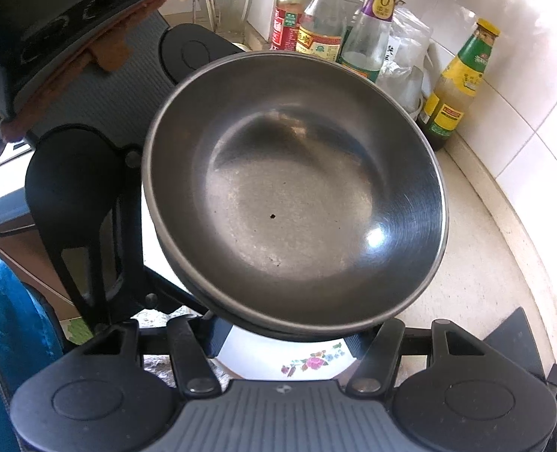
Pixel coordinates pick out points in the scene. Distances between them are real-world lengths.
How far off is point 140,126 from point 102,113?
16mm

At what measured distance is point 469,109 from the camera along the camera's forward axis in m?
0.39

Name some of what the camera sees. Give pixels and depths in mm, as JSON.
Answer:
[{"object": "plate", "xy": [312, 363], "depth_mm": 209}]

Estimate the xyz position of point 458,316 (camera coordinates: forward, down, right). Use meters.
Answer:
(0.280, 0.111, 0.223)

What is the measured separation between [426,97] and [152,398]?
0.61 m

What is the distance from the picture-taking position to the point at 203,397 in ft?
0.17

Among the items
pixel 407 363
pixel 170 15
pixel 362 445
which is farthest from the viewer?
pixel 170 15

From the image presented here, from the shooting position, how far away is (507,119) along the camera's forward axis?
318 mm

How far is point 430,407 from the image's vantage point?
42mm

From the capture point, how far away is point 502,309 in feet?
0.95

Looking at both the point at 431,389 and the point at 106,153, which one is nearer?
the point at 431,389

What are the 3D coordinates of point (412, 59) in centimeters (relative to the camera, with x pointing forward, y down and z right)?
(32.3, -24.8, 19.6)

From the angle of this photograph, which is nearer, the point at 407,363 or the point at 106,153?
the point at 106,153

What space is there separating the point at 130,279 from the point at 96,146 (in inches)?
2.19

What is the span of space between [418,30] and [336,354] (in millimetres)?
420

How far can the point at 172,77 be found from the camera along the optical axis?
0.09 meters

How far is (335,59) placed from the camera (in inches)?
13.37

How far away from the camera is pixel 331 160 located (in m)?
0.12
